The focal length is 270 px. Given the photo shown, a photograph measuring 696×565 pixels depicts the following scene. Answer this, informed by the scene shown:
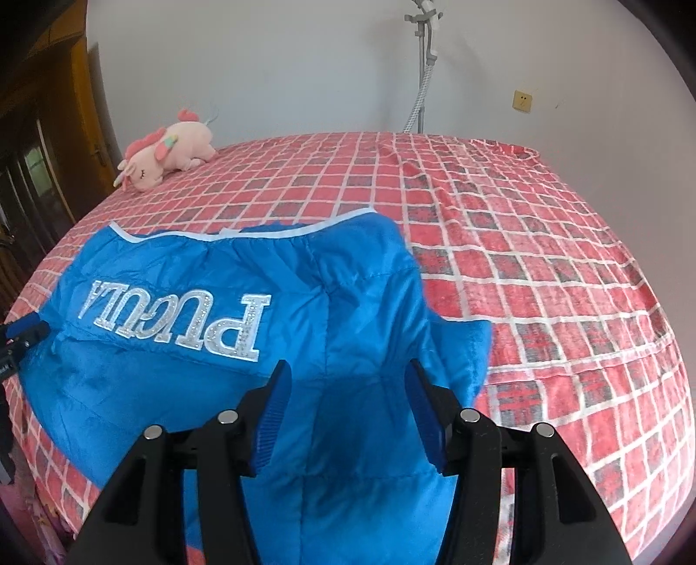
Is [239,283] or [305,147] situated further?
[305,147]

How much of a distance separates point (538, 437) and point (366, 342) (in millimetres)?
119

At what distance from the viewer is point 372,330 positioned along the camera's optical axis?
17.1cm

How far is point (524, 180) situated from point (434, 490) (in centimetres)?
59.7

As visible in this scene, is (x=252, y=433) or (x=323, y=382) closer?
(x=252, y=433)

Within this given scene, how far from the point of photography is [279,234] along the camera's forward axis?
0.23 metres

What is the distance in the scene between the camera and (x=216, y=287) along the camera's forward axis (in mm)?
188

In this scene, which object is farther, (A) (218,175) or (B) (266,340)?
(A) (218,175)

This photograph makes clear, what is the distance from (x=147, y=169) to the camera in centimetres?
50.9

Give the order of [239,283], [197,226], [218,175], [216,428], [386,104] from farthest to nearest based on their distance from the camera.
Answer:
1. [386,104]
2. [218,175]
3. [197,226]
4. [239,283]
5. [216,428]

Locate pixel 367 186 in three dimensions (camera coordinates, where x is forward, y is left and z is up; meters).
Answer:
(0.403, -0.032, 0.176)

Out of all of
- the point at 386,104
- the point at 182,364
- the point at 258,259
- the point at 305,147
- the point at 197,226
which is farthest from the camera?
the point at 386,104

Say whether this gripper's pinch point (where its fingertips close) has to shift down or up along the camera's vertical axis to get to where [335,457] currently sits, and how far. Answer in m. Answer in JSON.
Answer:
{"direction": "down", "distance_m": 0.045}

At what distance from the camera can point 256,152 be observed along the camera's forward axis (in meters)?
0.61

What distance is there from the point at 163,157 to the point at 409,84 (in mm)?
950

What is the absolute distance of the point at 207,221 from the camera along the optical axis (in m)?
0.36

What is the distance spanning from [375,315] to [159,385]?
0.499 feet

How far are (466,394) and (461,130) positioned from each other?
3.884 ft

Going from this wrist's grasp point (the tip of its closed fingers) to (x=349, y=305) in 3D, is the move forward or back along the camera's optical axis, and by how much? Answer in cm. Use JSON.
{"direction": "forward", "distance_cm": 5.2}

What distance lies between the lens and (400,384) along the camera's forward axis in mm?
147

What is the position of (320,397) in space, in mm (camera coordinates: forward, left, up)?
(145, 16, -57)

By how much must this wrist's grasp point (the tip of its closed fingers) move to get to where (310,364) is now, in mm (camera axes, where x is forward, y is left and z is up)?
(28, 23, -5)

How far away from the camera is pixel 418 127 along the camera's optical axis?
84.2 cm

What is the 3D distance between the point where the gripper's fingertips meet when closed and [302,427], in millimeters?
43

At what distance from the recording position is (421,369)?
0.349ft

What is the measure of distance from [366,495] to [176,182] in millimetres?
729

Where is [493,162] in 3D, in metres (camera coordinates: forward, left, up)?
(0.511, -0.346, 0.319)
